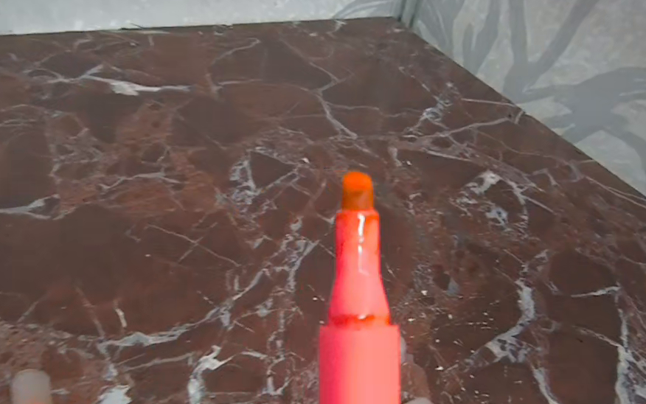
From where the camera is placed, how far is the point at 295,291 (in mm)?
324

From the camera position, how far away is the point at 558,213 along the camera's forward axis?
470 mm

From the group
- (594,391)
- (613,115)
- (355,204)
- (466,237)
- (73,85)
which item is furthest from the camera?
(613,115)

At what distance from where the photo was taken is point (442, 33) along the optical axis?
802mm

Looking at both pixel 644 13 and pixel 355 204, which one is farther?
pixel 644 13

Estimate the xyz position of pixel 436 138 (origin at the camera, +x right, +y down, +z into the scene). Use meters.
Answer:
(0.121, -0.059, 0.527)

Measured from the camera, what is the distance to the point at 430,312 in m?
0.33

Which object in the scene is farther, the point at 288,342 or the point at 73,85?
the point at 73,85

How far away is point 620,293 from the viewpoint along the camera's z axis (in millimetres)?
396

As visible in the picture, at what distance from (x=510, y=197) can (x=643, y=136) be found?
10.30 inches

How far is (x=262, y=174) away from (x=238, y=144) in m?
0.04

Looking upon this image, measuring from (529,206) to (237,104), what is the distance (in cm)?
29.1

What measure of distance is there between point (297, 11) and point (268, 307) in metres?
0.51

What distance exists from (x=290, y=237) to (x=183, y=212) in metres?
0.08

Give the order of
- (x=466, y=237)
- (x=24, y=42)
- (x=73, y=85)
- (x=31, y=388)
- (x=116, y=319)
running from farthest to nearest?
(x=24, y=42), (x=73, y=85), (x=466, y=237), (x=116, y=319), (x=31, y=388)

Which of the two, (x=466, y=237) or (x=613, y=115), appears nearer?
(x=466, y=237)

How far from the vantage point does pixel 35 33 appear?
0.54 m

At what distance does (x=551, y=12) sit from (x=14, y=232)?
2.118ft

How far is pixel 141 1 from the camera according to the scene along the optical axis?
58.7 cm

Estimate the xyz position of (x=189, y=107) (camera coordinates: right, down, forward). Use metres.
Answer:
(-0.115, -0.074, 0.466)

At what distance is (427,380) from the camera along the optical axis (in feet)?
0.95

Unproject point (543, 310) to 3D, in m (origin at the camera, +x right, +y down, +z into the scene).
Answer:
(0.169, 0.078, 0.359)

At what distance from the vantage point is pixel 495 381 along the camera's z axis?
0.979ft
